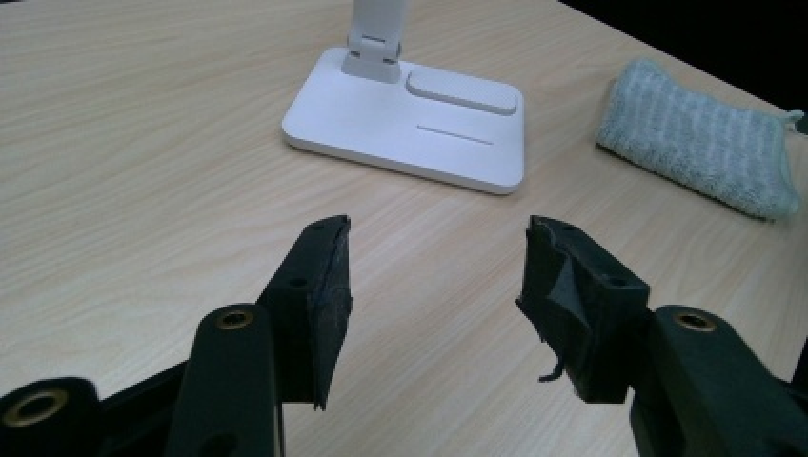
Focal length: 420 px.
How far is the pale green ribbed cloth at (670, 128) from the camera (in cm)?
33.6
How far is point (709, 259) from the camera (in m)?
0.275
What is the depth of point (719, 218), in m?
0.304
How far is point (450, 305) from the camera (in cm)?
22.4
